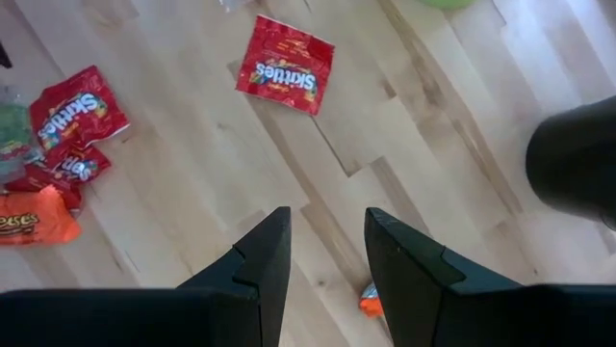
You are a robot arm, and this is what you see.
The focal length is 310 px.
Would the claim 'the red candy packet near (285,68) sits to the left of the orange packet near (37,221) from the camera's view' be accurate?
(A) yes
(B) no
Answer: (B) no
Were the orange packet near (37,221) exchanged with an item placed at the very middle of the picture, in which direction, right or left, would the item be carried?
(A) left
(B) right
Answer: (A) left
If a banner gradually covered the image from the bottom up, which of the orange packet near (37,221) or the red candy packet near (285,68) would be hidden first?
(A) the orange packet
(B) the red candy packet
Answer: (A) the orange packet
